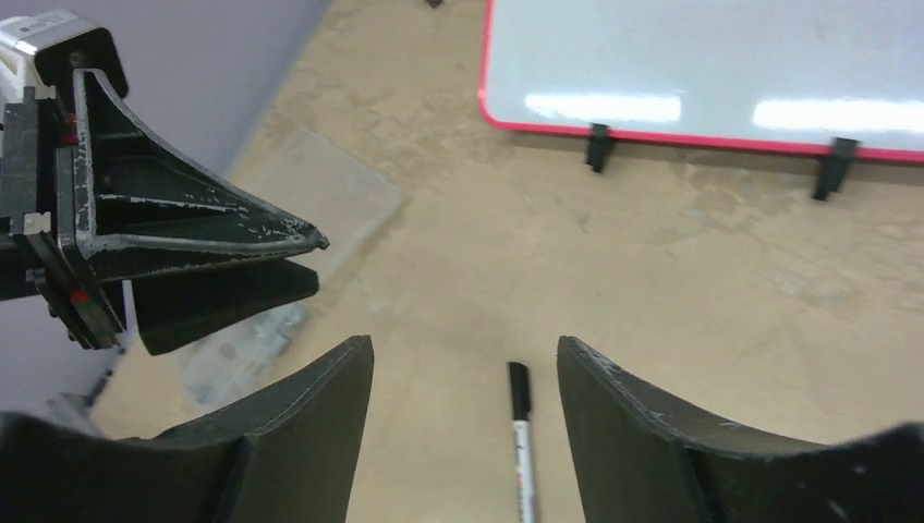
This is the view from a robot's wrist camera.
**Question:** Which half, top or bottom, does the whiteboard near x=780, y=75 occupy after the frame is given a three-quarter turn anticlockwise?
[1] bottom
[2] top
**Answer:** 1

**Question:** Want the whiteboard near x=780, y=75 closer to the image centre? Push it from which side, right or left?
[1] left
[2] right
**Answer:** 2

